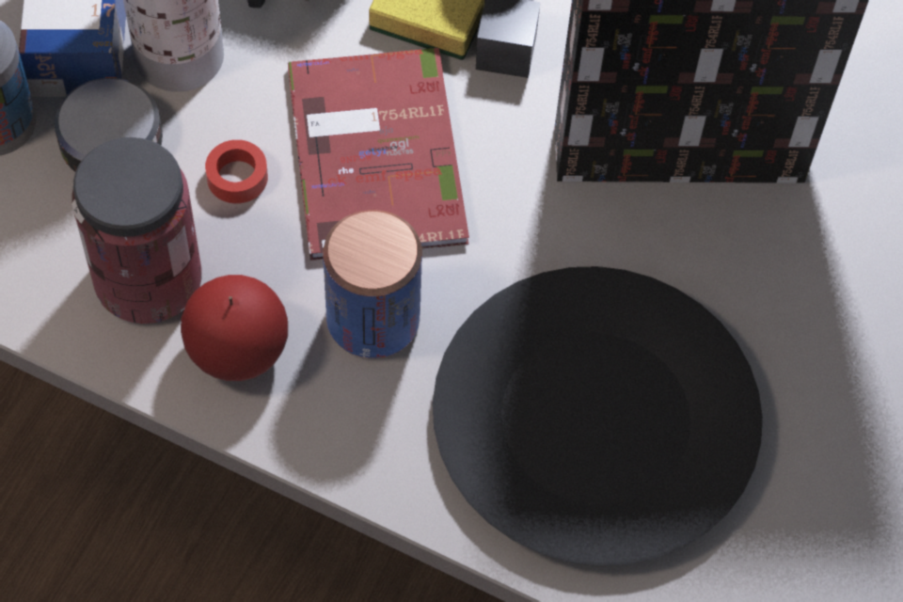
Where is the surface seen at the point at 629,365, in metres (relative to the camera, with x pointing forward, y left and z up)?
(1.542, -0.140, -0.050)

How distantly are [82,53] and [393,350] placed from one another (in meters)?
0.355

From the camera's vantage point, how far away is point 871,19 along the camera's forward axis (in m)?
1.716

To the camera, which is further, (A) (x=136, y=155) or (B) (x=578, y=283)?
(B) (x=578, y=283)

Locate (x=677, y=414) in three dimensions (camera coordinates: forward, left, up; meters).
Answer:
(1.523, -0.175, -0.088)

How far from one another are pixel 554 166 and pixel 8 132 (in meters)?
0.447

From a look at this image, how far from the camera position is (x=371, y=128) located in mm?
1632

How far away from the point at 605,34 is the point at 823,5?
0.159 meters

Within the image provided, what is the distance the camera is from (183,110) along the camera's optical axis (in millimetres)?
1649

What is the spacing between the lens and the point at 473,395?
1517 mm

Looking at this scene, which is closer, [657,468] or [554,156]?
[657,468]

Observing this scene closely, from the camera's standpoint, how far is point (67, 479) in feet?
7.892

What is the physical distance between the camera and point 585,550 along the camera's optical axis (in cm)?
145.5

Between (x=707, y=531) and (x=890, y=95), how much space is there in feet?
1.468

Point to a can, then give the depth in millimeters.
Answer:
(372,283), 1449 millimeters

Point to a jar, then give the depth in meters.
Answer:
(136, 229), 1.427 meters

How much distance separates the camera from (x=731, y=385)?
5.006 feet

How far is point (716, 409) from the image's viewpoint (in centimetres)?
151.9

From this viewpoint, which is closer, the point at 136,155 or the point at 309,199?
the point at 136,155
